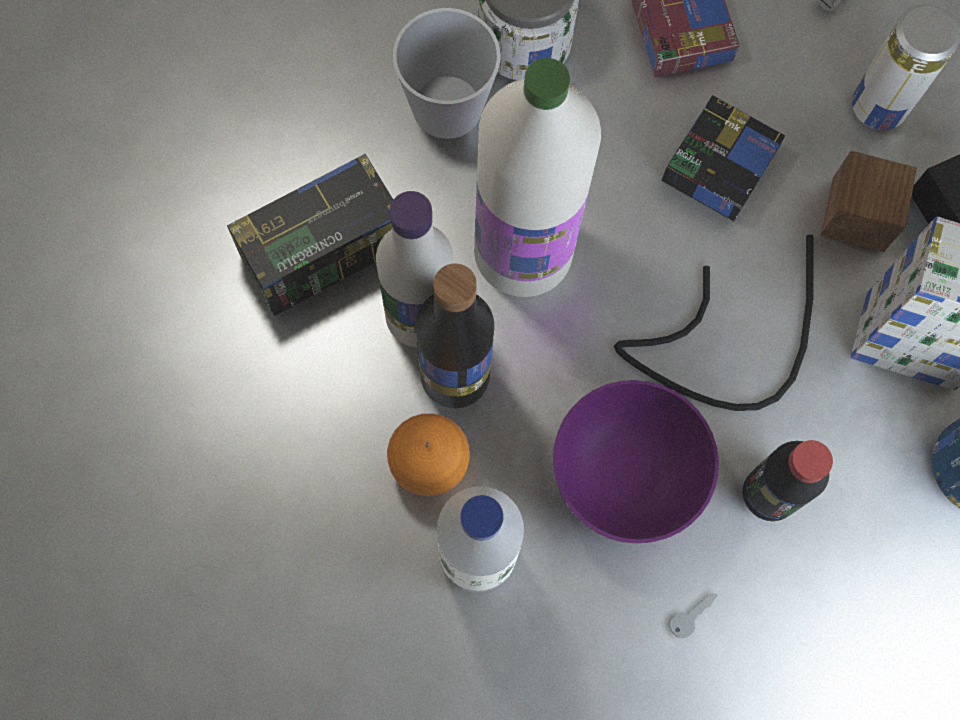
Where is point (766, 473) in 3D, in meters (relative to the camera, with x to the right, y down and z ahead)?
(0.223, 0.088, 1.012)

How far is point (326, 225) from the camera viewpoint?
1080mm

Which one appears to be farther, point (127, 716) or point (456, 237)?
point (456, 237)

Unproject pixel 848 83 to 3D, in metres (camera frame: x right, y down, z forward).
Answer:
(0.342, -0.257, 1.208)

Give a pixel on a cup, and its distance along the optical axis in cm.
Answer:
[446, 69], 118.8 cm

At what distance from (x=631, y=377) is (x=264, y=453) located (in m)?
0.320

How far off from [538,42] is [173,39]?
345mm

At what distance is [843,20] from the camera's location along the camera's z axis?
122.7 cm

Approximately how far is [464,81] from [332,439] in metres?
0.355

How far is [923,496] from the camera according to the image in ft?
3.603

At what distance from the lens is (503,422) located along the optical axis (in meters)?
1.110

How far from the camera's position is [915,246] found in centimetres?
102.0

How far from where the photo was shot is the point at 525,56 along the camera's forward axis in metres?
1.154

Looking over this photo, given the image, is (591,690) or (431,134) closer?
(591,690)

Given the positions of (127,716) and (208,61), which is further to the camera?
(208,61)

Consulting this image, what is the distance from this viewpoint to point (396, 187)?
117.0cm

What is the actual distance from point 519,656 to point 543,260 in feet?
1.058

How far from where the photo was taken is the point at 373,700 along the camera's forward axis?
104.3 centimetres
